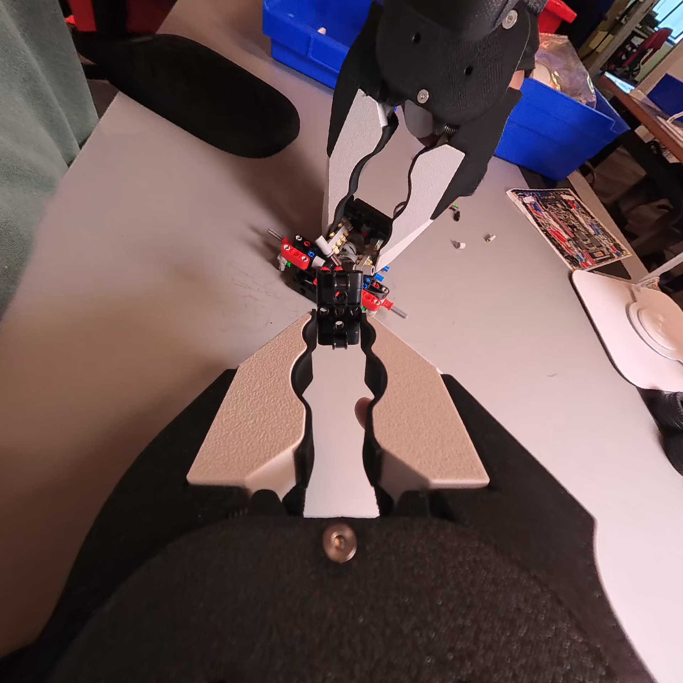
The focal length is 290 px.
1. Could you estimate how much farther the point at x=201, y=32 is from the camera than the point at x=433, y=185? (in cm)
19.1 cm.
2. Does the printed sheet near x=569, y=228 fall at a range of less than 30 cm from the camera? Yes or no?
No.
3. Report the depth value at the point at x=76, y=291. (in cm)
18.1 cm.
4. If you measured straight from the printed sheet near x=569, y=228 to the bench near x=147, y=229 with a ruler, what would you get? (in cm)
56.5 cm.
